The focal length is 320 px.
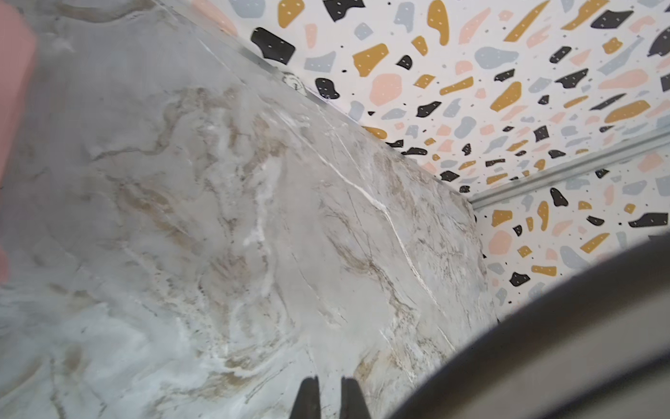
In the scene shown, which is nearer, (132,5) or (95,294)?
(95,294)

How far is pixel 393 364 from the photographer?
1.336 feet

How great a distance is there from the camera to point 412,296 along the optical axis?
1.602ft

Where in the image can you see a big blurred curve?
[602, 361]

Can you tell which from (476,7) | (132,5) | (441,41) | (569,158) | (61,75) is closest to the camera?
(61,75)

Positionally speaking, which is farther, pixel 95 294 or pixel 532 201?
pixel 532 201

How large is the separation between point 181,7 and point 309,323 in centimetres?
32.8

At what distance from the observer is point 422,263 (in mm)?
541

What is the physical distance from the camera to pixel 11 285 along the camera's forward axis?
0.179 metres

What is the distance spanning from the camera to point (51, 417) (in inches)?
6.87

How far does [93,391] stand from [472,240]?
730 millimetres

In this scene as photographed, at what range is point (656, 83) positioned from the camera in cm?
52.6

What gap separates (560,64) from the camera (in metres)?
0.475

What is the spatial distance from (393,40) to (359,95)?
0.098m

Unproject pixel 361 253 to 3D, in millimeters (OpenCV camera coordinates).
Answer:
(35, 55, 422)

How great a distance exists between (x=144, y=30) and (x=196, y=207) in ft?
0.503

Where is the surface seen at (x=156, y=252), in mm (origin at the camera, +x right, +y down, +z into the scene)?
(-132, 30, 239)

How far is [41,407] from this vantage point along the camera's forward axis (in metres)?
0.173
